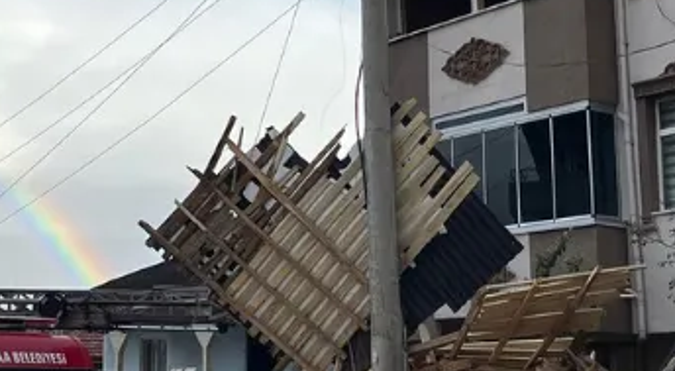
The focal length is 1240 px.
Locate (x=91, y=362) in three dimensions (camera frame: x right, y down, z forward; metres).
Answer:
(-2.82, 2.02, 14.12)

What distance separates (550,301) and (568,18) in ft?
22.3

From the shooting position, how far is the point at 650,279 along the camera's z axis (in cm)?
1599

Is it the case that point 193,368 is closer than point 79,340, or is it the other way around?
point 79,340

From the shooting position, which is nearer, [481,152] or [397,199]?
[397,199]

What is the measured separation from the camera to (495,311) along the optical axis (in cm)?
1086

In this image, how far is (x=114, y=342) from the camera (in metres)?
28.1

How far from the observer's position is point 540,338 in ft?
35.5

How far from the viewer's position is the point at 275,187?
11.3 m

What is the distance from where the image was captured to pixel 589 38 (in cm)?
1639

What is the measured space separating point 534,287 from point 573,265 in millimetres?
5301

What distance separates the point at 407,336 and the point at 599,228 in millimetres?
6582

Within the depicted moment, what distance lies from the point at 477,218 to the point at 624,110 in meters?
6.54

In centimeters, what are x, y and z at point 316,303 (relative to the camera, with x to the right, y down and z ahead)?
(-18, 103, 1087)

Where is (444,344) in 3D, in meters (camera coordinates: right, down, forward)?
(0.93, 1.39, 10.92)

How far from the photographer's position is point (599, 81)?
53.7ft

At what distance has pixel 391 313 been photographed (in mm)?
9165

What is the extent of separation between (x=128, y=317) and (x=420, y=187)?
15881 millimetres

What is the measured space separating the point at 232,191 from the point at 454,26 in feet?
25.0

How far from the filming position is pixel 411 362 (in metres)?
10.8

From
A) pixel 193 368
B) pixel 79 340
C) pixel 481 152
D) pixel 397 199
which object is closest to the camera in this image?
pixel 397 199

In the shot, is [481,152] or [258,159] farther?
[481,152]

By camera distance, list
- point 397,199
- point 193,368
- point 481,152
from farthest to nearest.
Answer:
point 193,368
point 481,152
point 397,199
